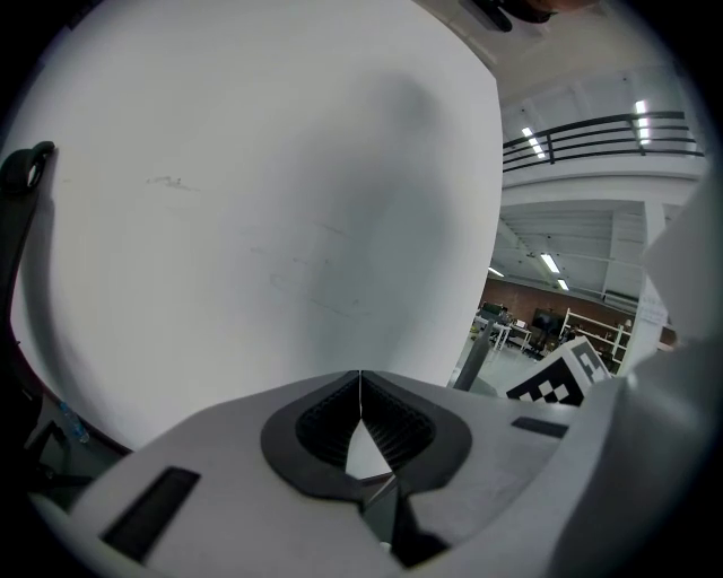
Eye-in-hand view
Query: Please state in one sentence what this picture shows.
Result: The picture shows a fisheye view past a gripper towards a large white surface with faint marks, with a spacious indoor work area visible to the right.
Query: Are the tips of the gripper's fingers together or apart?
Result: Together at the tips
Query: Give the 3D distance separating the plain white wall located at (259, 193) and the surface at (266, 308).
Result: The plain white wall located at (259, 193) and the surface at (266, 308) sit about 0.191 m from each other.
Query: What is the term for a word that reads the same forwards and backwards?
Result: Such a word is called a palindrome.
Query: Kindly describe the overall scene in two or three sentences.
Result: A grey and black gripper occupies the lower part of a wide-angle view, facing a large white surface that bears faint marks and a soft shadow. To the right is a large indoor space with ceiling lights, an upper level with a dark railing, and tables and shelving in the background. A white object with a black-and-white checkered marker pattern is visible at the lower right.
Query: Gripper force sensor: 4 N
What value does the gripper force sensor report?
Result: 4 N
